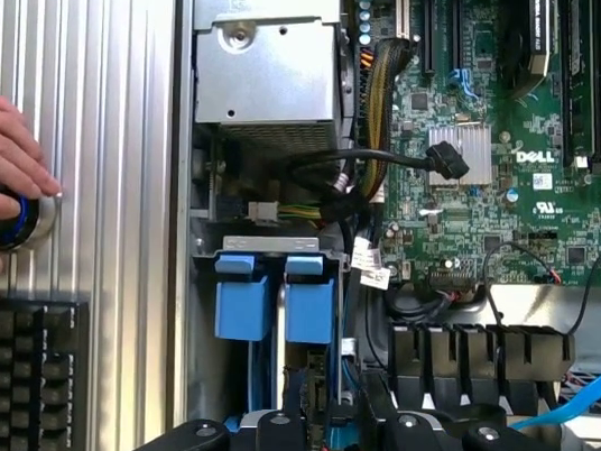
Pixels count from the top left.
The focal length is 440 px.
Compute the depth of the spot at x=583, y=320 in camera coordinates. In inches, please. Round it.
13
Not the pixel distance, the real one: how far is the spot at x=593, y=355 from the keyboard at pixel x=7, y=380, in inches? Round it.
18
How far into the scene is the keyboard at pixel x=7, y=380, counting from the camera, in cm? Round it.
35
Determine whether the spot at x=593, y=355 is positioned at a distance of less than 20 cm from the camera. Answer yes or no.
no
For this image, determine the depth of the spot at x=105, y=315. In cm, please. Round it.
38
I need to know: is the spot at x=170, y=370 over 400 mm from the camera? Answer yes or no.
no
